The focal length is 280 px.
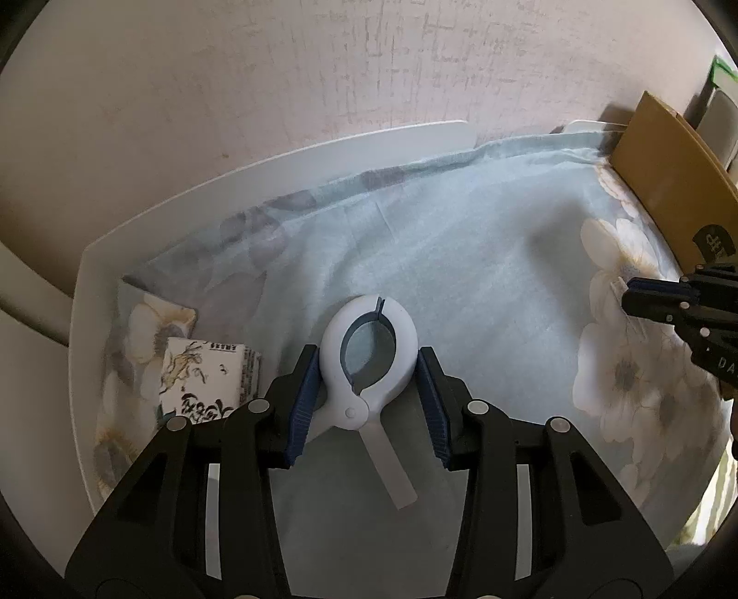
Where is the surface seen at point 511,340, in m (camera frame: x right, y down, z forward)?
(0.083, 0.023, 0.149)

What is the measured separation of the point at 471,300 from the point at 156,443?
0.16m

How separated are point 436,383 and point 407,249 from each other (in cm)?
9.2

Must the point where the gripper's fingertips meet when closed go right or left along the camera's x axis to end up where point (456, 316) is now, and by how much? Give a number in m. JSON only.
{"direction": "right", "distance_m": 0.050}

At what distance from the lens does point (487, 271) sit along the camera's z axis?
163mm

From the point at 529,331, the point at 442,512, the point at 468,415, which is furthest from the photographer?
the point at 529,331

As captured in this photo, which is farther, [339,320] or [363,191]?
[363,191]

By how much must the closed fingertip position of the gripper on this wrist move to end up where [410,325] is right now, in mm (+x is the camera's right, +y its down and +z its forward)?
(20, -23, 3)

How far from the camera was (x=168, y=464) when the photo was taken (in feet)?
0.16

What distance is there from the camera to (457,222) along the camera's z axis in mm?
171

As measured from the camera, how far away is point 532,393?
13.4 cm

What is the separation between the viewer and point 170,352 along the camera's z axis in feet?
0.40

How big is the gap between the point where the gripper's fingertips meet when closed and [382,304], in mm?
35

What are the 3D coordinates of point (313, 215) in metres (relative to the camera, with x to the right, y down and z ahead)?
(-0.034, -0.054, 0.171)

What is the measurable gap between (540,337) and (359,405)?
0.12 meters

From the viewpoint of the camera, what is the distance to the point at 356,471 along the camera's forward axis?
0.404 ft

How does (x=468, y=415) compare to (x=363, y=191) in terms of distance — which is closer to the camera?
(x=468, y=415)

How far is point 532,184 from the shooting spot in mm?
184

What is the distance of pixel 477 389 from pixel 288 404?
10.3cm

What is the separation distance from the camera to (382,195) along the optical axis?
0.18 meters

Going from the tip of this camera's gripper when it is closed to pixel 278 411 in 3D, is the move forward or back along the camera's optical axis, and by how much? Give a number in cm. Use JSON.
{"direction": "back", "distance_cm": 5.3}

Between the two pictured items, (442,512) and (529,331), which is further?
(529,331)

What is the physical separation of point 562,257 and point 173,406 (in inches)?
9.98

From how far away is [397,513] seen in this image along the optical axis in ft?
0.37

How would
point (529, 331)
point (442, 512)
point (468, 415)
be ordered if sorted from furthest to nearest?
point (529, 331), point (442, 512), point (468, 415)

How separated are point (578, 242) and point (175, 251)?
0.953ft

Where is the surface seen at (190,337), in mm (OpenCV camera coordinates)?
(-104, 21, 141)
